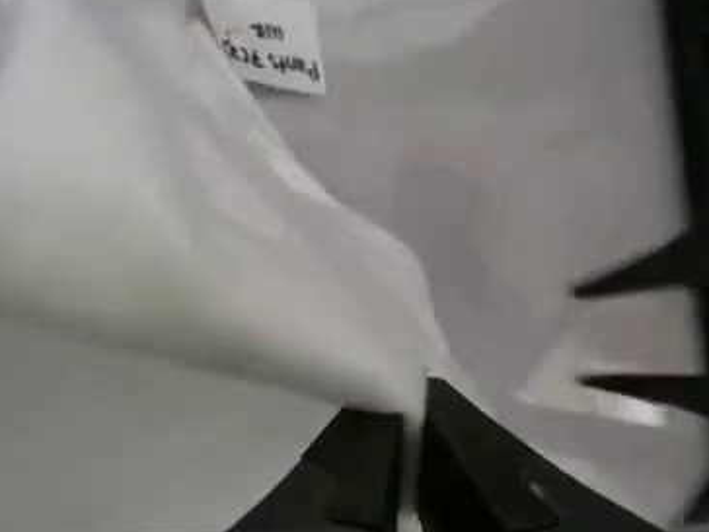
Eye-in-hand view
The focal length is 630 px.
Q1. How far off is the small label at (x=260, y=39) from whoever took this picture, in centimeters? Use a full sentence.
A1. The distance between the lens and the small label at (x=260, y=39) is 22.3cm.

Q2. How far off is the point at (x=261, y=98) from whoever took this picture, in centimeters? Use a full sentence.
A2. The distance between the lens and the point at (x=261, y=98) is 22.6cm.

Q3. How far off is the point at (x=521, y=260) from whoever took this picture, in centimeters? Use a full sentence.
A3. The distance between the lens and the point at (x=521, y=260) is 33.9cm.

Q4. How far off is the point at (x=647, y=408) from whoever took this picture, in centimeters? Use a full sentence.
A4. The distance between the lens and the point at (x=647, y=408) is 45.0cm.

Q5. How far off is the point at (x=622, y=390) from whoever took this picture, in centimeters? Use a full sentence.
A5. The distance between the lens and the point at (x=622, y=390) is 27.8cm.

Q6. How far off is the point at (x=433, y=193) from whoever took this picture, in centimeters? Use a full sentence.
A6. The distance between the lens and the point at (x=433, y=193) is 29.0cm.

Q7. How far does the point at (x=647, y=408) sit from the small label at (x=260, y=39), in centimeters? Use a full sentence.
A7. distance from the small label at (x=260, y=39) to the point at (x=647, y=408) is roughly 37.9cm

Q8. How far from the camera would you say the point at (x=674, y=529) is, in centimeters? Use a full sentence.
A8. Relative to the camera, the point at (x=674, y=529) sits at a depth of 47.6cm.

